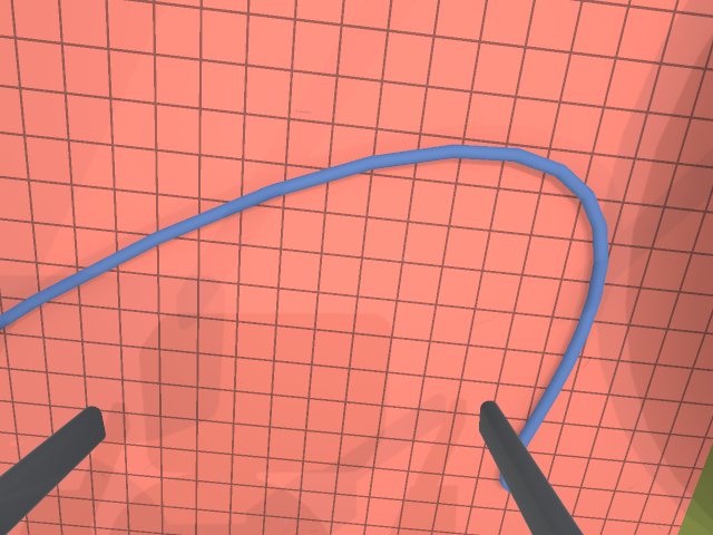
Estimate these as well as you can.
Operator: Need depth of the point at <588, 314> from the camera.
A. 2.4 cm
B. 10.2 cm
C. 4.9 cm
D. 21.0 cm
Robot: B.
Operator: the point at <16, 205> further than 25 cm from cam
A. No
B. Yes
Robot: A.
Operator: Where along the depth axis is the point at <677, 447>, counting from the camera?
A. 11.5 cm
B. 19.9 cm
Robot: A.
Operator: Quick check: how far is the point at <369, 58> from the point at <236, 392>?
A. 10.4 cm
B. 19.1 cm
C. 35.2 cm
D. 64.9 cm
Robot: A.
